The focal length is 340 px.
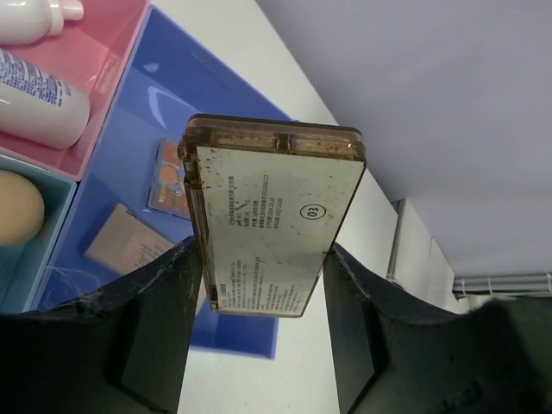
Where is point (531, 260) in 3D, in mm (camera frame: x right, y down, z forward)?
(532, 104, 697)

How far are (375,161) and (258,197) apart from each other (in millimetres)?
569

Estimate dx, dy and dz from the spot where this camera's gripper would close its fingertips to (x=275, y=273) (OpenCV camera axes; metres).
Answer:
(0.006, 0.011, -0.001)

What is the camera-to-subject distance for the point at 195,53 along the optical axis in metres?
0.28

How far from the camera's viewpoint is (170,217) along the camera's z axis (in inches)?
11.67

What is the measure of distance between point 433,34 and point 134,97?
397 millimetres

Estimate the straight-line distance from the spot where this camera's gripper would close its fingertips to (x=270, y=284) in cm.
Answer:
1.9

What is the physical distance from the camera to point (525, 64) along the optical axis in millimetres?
444

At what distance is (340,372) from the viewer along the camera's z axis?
108mm

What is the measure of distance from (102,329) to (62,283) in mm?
199

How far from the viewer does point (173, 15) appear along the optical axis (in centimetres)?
34.7

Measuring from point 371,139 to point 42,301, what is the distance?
53.3 cm

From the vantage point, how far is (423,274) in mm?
674

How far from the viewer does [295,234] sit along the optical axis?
124 millimetres

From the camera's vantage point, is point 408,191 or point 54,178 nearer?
point 54,178

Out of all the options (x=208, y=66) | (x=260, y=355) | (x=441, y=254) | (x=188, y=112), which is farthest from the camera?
(x=441, y=254)

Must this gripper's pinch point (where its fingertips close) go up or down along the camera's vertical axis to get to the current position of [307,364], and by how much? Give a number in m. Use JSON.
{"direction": "down", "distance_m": 0.163}

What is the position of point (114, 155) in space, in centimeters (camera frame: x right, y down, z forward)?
(-13.0, -4.4, 27.0)

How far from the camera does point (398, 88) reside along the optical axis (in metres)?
0.52

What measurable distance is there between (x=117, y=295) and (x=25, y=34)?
0.730ft

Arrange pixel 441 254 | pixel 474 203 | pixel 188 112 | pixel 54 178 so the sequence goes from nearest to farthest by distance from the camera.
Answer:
pixel 54 178, pixel 188 112, pixel 474 203, pixel 441 254

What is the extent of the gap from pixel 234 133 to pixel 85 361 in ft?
0.21

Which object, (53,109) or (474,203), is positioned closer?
(53,109)

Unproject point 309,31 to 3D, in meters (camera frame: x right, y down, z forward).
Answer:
(0.049, -0.265, 0.499)

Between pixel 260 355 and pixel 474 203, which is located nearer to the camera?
pixel 260 355

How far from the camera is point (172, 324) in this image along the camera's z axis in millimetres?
106

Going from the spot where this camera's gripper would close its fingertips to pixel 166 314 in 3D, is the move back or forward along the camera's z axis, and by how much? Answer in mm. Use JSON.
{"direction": "back", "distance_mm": 49}
